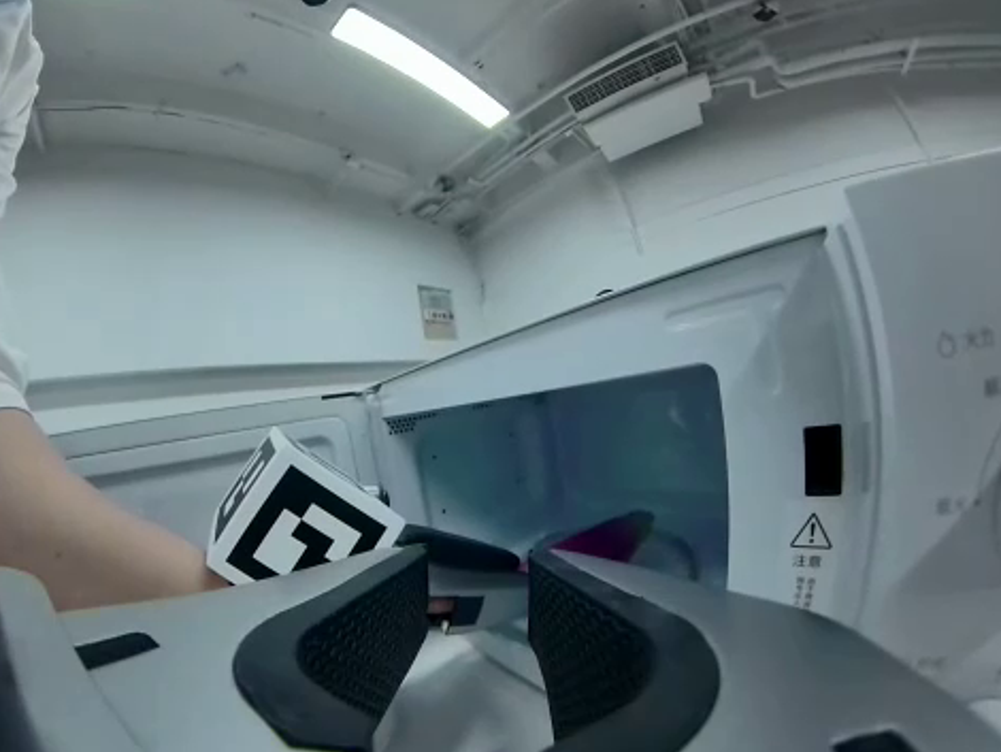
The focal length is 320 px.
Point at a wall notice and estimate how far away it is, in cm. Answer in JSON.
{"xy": [435, 303], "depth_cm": 309.6}
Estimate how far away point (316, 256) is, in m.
2.267
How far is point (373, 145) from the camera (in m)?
2.218
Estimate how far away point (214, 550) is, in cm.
10.2
